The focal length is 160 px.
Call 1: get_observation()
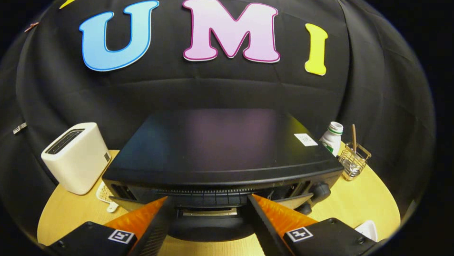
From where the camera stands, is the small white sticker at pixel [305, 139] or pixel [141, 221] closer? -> pixel [141, 221]
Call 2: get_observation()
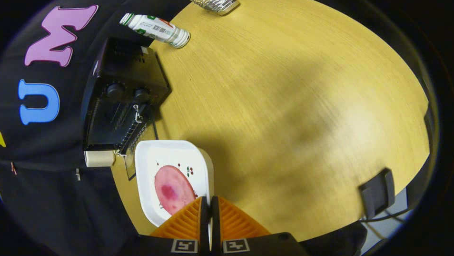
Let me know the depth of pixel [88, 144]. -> around 36.0 cm
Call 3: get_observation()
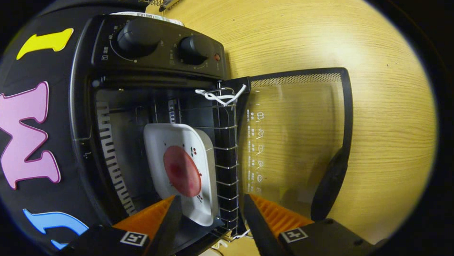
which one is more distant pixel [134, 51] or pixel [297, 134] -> pixel [297, 134]
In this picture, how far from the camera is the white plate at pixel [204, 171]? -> around 16.8 cm
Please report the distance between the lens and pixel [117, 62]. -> around 8.5 cm
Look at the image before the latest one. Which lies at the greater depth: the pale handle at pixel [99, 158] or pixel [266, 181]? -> the pale handle at pixel [99, 158]
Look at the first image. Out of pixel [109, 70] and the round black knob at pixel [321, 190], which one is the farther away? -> pixel [109, 70]
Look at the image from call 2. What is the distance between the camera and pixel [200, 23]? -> around 32.9 cm
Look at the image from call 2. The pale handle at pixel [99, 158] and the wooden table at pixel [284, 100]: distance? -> around 81.9 cm
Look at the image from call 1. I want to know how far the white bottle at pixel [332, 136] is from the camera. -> around 31.9 cm
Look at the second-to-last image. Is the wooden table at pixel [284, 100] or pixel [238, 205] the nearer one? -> the wooden table at pixel [284, 100]
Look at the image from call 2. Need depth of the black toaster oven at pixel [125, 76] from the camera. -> around 25.1 cm
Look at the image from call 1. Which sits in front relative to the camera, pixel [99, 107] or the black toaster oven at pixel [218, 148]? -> the black toaster oven at pixel [218, 148]
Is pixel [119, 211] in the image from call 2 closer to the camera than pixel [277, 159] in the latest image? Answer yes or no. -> no
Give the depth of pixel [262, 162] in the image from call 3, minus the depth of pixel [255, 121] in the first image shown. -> -6.8 cm
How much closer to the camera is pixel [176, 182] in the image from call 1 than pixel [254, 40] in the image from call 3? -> 4.2 cm
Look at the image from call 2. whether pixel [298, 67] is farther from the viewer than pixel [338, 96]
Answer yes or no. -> yes
